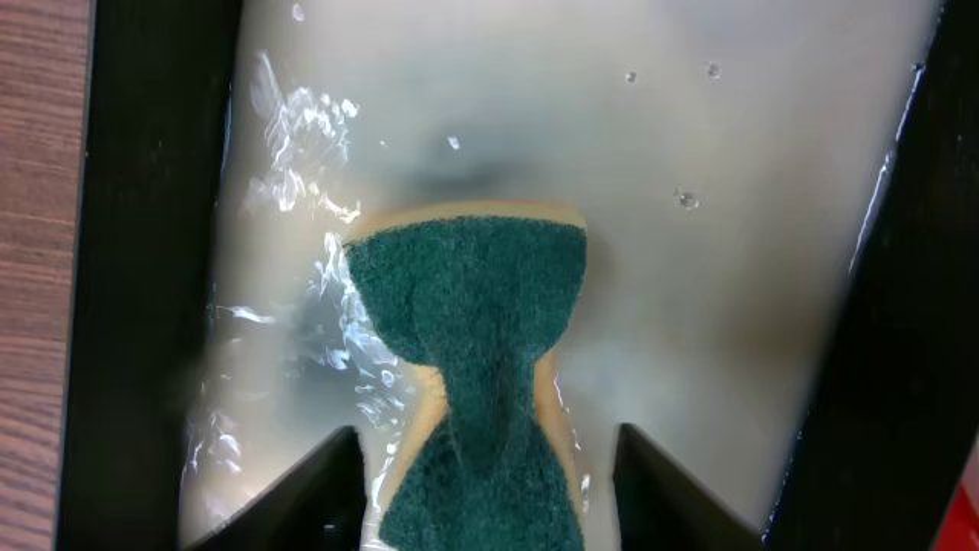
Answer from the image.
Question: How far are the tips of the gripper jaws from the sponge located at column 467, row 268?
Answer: 3.6 centimeters.

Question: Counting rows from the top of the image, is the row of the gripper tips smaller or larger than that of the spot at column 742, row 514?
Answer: Smaller.

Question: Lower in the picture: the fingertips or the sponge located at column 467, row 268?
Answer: The fingertips.

